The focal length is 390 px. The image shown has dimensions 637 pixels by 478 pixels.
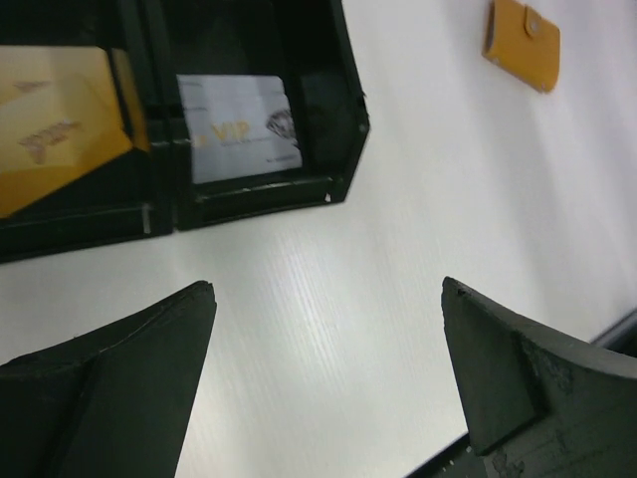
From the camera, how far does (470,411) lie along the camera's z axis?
118 millimetres

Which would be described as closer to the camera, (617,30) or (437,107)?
(437,107)

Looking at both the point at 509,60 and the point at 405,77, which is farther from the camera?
the point at 509,60

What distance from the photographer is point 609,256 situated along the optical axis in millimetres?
488

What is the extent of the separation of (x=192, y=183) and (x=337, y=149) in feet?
0.340

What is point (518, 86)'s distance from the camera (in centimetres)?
43.4

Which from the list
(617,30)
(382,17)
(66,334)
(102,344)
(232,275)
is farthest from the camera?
(617,30)

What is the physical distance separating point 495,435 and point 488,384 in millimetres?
12

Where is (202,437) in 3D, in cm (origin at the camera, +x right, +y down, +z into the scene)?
(-8.0, 13.1, 25.5)

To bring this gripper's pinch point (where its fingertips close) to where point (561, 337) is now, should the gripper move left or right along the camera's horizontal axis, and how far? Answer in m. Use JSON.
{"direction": "right", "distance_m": 0.054}

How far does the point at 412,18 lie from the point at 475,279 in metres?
0.259

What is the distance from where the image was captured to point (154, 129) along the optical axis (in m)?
0.188

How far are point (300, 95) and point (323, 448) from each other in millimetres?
270

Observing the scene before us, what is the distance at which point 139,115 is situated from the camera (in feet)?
0.639

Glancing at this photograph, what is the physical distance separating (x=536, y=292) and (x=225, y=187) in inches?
13.92

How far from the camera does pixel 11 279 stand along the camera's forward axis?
0.217 meters

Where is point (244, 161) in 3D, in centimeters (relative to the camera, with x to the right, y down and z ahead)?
(-5.7, -5.6, 28.0)

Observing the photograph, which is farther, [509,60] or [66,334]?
[509,60]

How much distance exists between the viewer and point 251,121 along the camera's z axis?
0.925 ft

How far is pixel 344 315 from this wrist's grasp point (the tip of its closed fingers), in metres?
0.167

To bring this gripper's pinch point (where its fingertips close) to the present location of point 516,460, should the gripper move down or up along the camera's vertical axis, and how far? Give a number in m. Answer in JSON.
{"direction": "down", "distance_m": 0.032}

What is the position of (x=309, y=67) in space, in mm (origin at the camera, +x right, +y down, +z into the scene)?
(-11, -126, 284)

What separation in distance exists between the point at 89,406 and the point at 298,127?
0.257 metres

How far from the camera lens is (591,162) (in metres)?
0.488

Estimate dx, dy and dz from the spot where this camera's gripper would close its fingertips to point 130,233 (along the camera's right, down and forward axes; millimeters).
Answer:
(-115, -23, 79)

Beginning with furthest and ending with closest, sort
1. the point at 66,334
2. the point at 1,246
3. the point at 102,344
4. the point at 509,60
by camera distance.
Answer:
the point at 509,60 > the point at 66,334 > the point at 1,246 > the point at 102,344

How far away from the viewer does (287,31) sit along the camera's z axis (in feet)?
0.965
